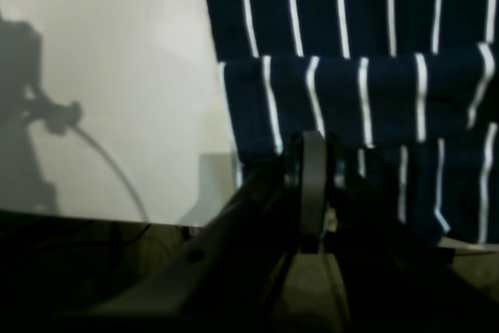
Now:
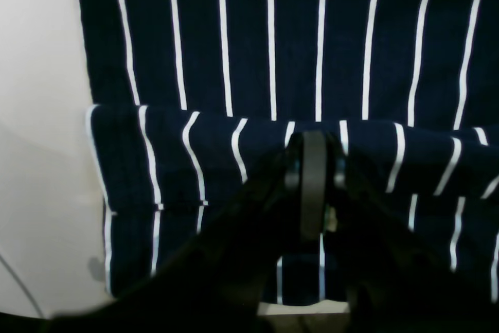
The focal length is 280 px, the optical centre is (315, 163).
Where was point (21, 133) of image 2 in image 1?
[133, 33]
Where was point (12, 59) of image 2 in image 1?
out of view
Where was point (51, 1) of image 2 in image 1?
out of view
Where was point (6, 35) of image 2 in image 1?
out of view
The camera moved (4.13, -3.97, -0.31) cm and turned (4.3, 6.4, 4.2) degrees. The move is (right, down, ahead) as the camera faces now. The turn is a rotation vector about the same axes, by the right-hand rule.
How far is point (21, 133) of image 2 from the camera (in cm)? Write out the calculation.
Same point in image 1: (133, 33)
Lens distortion: too large to triangulate
Estimated depth ≈ 16.3 cm
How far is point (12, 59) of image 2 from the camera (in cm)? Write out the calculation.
Same point in image 1: out of view, so can't triangulate
Estimated depth ≈ 15.4 cm
